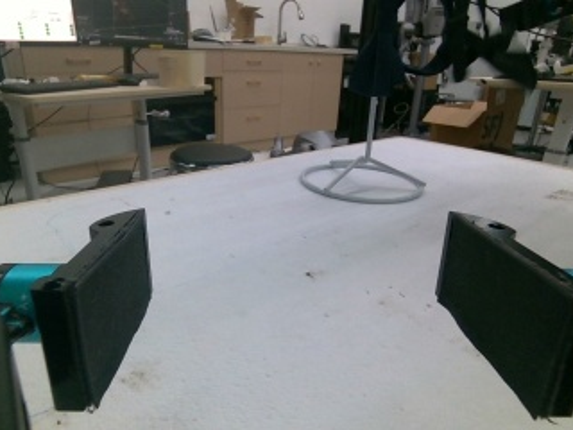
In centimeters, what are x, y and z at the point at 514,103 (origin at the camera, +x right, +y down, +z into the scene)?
(131.6, -64.9, 235.0)

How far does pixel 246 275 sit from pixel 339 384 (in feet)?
0.333

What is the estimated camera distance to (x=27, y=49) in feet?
6.533

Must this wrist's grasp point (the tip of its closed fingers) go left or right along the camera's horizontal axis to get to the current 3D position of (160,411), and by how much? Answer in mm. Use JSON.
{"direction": "left", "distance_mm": 52}

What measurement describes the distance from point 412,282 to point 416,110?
12.091ft

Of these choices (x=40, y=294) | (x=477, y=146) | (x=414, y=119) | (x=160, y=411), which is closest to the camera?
(x=40, y=294)

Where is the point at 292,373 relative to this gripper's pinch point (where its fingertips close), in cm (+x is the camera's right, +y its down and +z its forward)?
(0.2, 6.5, 6.4)

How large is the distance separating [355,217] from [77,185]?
7.654ft

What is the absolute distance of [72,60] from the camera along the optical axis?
7.045ft

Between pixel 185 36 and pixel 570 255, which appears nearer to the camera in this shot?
pixel 570 255

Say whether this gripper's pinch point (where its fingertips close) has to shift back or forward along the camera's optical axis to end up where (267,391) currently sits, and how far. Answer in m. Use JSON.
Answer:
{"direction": "forward", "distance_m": 0.054}

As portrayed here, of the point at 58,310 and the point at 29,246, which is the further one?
the point at 29,246

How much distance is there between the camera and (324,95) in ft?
11.546

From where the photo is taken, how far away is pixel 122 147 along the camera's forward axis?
1933 mm

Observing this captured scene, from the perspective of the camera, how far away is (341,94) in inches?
143.20

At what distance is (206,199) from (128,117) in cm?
229.0

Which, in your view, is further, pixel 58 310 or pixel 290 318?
pixel 290 318

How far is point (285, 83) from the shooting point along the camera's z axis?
321.7cm

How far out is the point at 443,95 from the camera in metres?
3.720

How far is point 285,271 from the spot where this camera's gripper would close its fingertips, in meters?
0.151

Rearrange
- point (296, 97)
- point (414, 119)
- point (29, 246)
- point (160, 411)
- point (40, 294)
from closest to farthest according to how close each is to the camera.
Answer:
point (40, 294), point (160, 411), point (29, 246), point (296, 97), point (414, 119)

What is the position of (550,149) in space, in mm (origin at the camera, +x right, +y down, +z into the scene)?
(1229, -306, 1908)

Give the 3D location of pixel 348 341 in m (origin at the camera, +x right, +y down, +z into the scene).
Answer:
(0.031, 0.065, 0.202)

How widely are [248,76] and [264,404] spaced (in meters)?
3.055

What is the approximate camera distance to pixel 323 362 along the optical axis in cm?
18.6

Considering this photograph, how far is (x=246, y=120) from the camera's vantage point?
3.108 m

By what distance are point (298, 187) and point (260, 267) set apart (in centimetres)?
18.2
